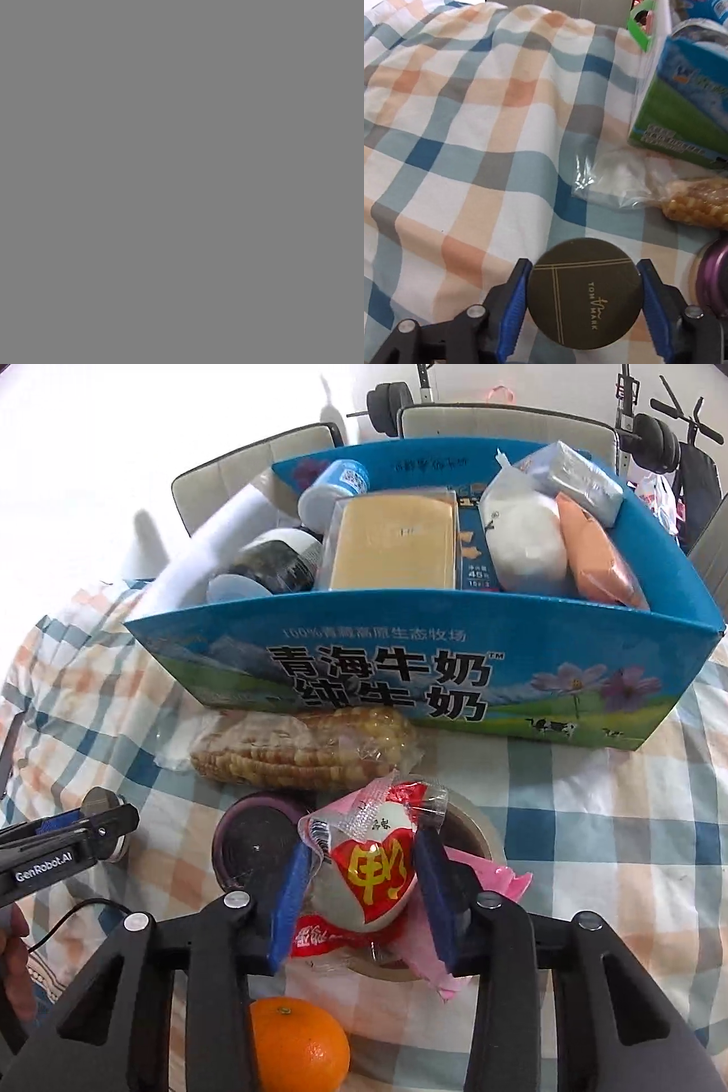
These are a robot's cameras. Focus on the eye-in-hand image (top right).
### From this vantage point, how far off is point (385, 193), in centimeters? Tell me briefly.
Looking through the camera, point (385, 193) is about 18 cm away.

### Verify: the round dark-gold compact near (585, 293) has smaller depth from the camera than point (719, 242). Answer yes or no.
Yes

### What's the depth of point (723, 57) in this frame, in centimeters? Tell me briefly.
Point (723, 57) lies at roughly 10 cm from the camera.

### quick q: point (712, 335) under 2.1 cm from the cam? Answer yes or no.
No

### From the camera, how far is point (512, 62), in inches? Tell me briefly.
Measured from the camera, point (512, 62) is 9 in away.

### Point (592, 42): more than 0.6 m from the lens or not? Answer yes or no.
No

